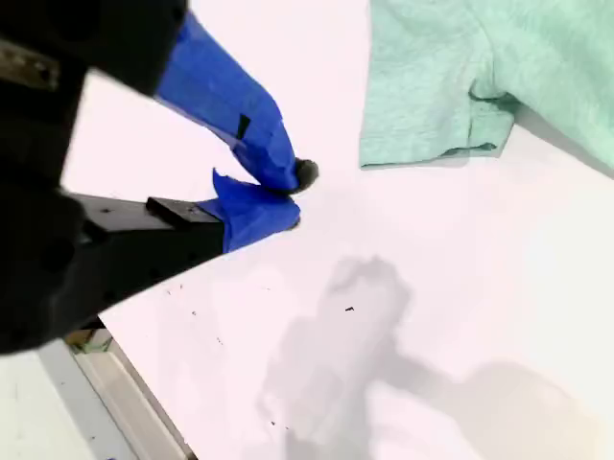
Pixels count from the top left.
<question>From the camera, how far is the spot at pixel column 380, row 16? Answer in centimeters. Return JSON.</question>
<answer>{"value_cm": 18.3}</answer>
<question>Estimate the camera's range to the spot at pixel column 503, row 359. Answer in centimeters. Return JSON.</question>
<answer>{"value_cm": 14.4}</answer>
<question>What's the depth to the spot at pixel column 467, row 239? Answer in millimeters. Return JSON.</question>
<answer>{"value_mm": 156}</answer>
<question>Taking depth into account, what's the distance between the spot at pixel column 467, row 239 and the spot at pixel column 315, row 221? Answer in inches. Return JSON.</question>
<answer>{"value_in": 3.1}</answer>
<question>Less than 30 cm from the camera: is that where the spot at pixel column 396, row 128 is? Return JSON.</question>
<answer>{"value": true}</answer>
